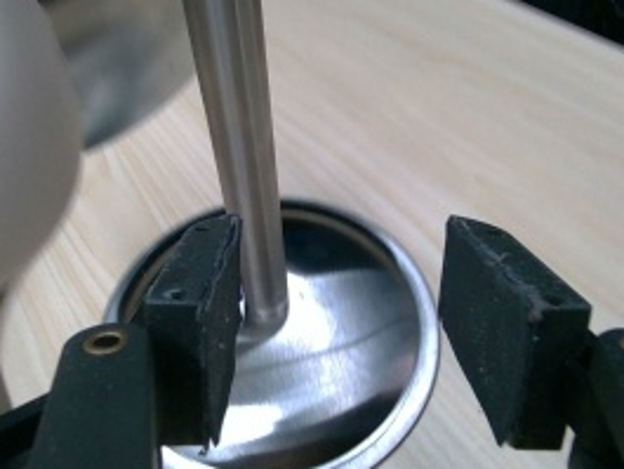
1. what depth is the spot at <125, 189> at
It's roughly 282 millimetres from the lens.
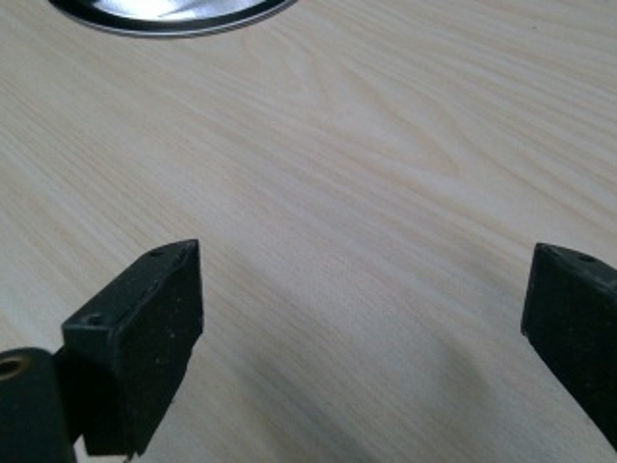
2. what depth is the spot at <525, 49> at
It's roughly 189 millimetres from the lens.
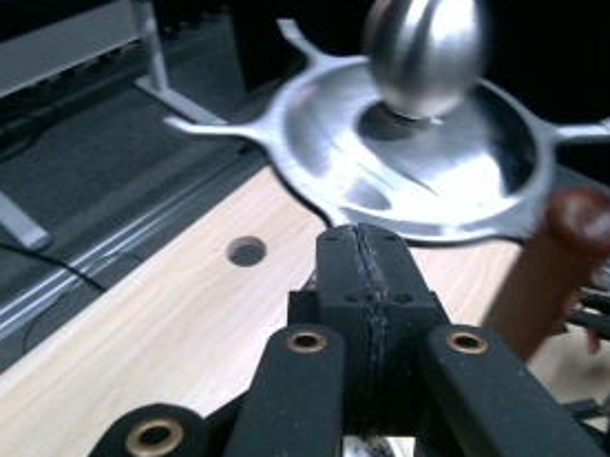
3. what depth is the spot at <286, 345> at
It's roughly 70 millimetres from the lens.
